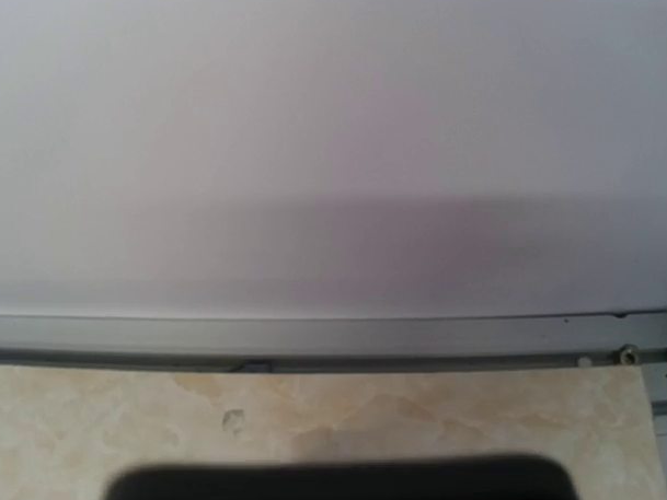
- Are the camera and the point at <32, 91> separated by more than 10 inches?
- no
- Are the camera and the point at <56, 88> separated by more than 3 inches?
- yes
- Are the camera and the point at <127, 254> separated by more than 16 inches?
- no
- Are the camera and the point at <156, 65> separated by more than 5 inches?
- yes
